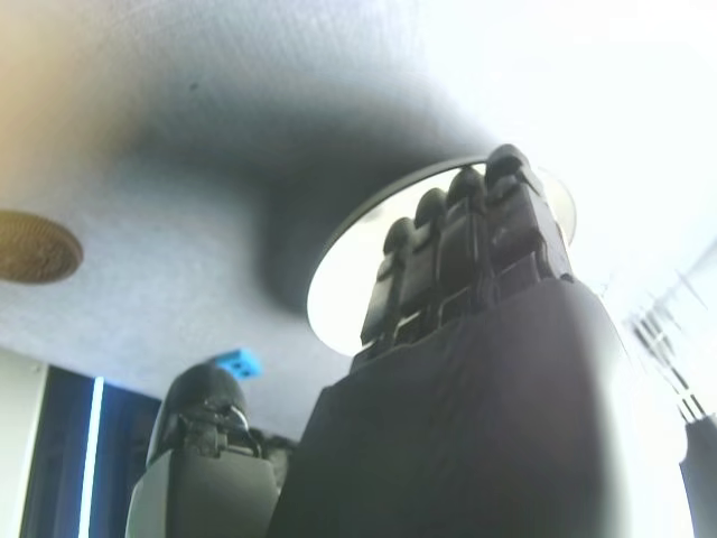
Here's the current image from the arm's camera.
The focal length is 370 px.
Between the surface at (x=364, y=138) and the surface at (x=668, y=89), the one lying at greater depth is the surface at (x=668, y=89).
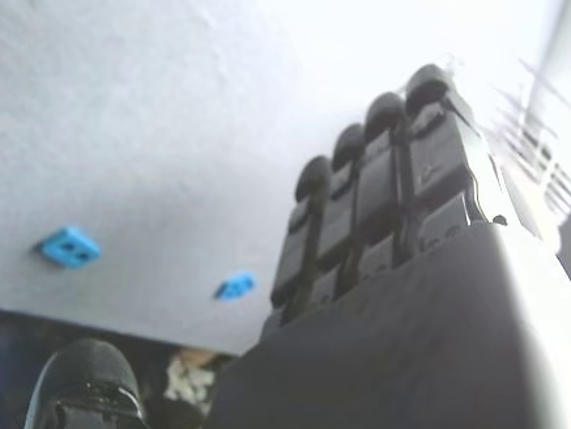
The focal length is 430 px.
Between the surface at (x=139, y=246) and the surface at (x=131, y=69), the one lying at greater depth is the surface at (x=139, y=246).
